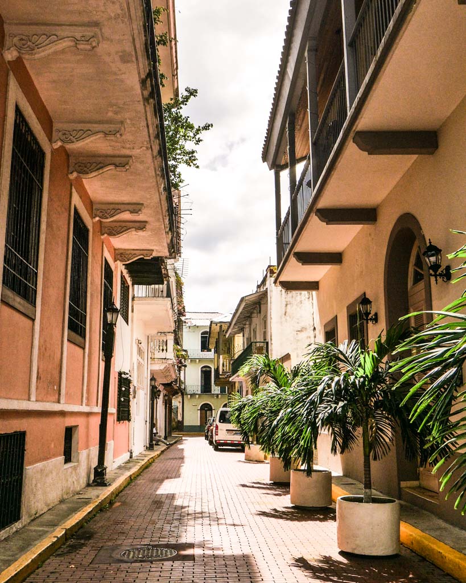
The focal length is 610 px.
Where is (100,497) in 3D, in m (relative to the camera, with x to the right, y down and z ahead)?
(-2.12, 3.30, 9.72)

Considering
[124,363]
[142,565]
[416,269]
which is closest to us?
[142,565]

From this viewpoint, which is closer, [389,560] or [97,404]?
[389,560]

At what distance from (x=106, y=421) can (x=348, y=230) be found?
6.03 m

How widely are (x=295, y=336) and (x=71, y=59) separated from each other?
65.5 feet

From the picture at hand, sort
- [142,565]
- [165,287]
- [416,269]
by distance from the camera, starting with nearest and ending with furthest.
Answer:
[142,565]
[416,269]
[165,287]

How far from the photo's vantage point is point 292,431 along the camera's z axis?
681 cm

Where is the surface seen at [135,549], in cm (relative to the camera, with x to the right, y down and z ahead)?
(-108, 285, 671)

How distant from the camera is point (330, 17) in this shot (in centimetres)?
1185

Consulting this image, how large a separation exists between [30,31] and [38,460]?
5293 mm

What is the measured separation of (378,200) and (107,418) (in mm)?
6728

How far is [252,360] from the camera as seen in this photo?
1280 cm

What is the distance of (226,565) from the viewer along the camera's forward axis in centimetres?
593

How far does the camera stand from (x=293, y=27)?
40.0 ft

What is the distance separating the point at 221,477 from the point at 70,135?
358 inches

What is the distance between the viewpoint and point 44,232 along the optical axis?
831 centimetres

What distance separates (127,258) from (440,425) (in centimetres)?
1278

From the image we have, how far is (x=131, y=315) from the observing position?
18.9m

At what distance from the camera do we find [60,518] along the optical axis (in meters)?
7.82

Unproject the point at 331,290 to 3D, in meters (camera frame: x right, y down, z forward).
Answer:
(2.37, -0.02, 14.63)

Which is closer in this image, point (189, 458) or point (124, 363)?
point (124, 363)

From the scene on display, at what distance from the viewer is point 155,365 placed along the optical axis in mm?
28750

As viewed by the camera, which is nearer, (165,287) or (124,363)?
(124,363)
